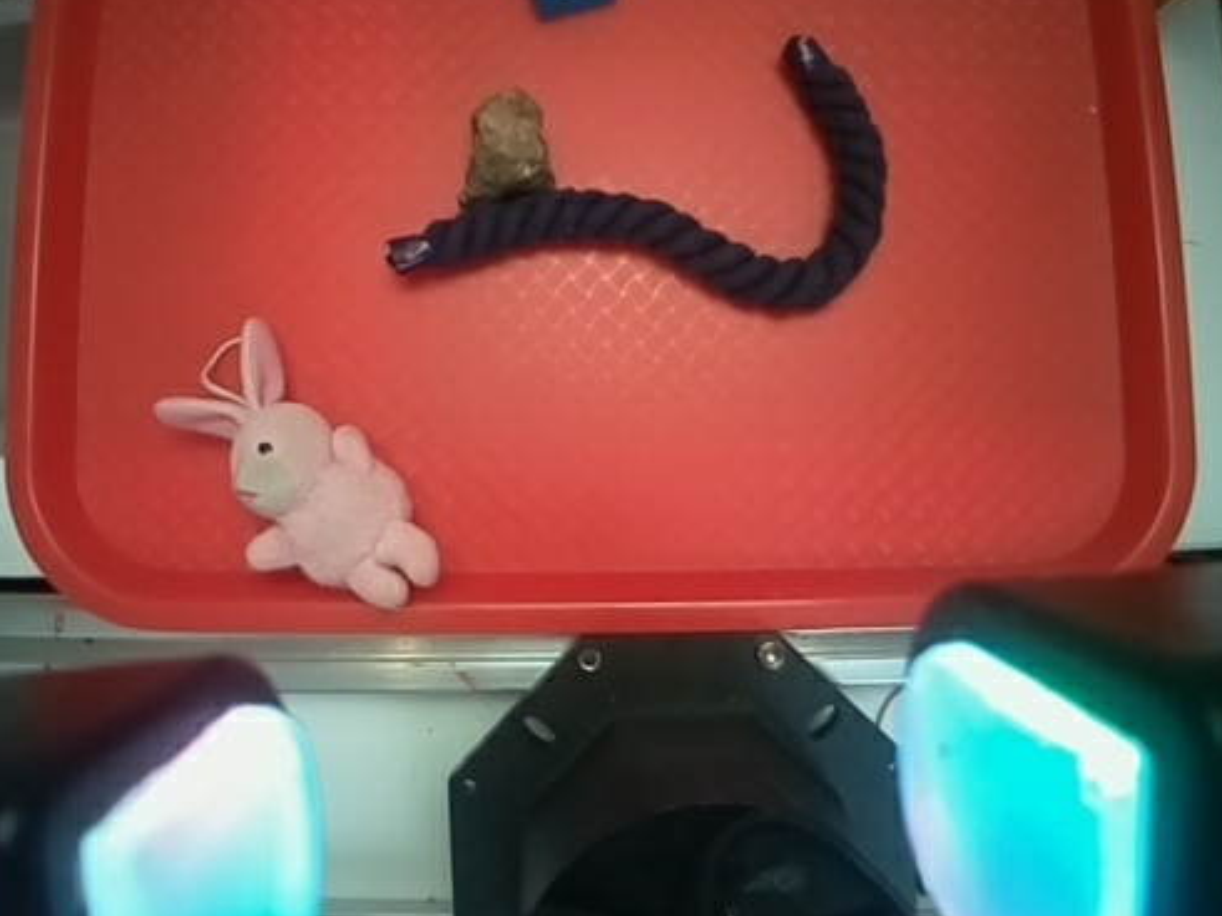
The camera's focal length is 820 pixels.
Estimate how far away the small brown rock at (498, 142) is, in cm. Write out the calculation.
Real size ≈ 3.0 cm
Endpoints: (491, 98), (507, 189)
Size in the image = √((507 - 491)² + (189 - 98)²) = 92 px
Distance = focal length × real size / size in the image = 820 × 3.0 / 92 = 26.7 cm
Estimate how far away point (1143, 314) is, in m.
0.281
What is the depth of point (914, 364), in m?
0.286
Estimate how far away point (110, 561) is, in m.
0.271
